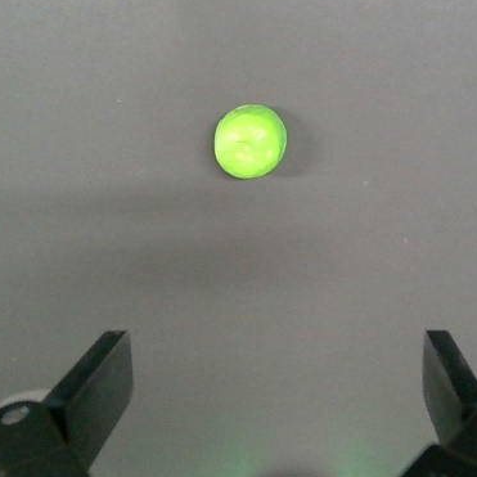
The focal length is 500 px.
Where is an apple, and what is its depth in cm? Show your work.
Pixel: (251, 143)
Endpoints: (250, 104), (250, 178)
Apparent span = 178 − 104 = 74 px
Real span ≈ 7.5 cm
Depth = focal length × real span / apparent span = 500 × 7.5 / 74 = 50.7 cm
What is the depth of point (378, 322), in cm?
61.9
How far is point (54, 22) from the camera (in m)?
0.532
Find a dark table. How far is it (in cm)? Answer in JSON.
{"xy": [466, 57], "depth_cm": 53.8}
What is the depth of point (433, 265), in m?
0.600
